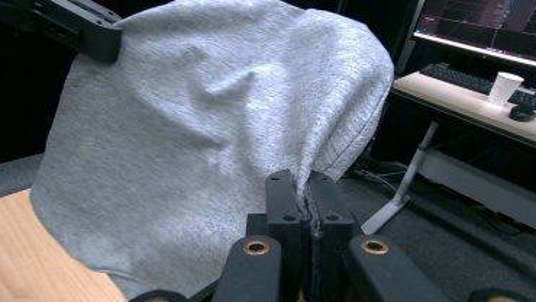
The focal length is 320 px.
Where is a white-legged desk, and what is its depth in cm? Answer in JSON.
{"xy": [487, 109], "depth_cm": 101.2}
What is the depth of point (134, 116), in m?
0.201
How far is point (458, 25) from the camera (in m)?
1.275
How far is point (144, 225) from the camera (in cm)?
20.8
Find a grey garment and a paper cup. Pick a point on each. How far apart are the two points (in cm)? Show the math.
Grey garment: at (203, 138), depth ≈ 19.2 cm
Paper cup: at (504, 87), depth ≈ 104.6 cm
Gap in the image plane ≈ 86.8 cm
Depth gap = 104.6 - 19.2 = 85.4 cm
Straight-line distance = √(gap in the image plane² + depth gap²) = √(86.8² + 85.4²) = 121.8 cm
